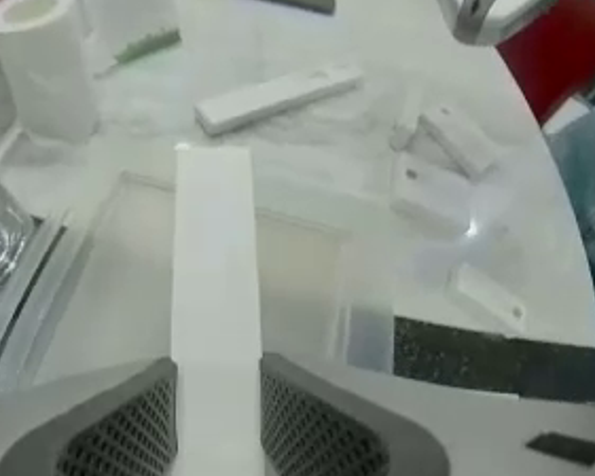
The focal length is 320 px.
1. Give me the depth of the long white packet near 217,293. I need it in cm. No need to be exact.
Somewhere near 11 cm.
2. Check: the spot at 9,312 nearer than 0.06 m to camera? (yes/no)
No
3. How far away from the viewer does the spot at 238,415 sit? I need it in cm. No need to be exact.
That's 11 cm.
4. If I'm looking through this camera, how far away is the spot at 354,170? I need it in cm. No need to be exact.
Roughly 28 cm.
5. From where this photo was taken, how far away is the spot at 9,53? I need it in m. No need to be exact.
I'd estimate 0.13 m.
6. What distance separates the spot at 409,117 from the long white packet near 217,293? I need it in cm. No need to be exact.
Around 26 cm, point to point.
